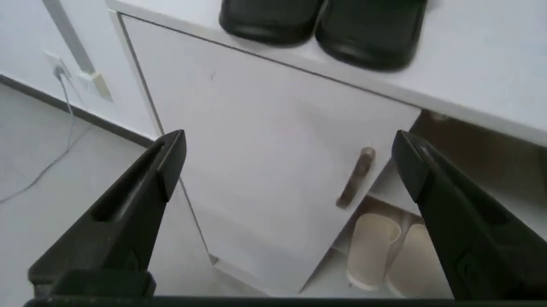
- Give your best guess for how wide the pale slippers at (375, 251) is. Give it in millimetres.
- ~72 mm
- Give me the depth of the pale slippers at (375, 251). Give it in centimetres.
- ~53.9 cm
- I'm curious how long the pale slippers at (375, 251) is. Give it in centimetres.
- ~15.2 cm
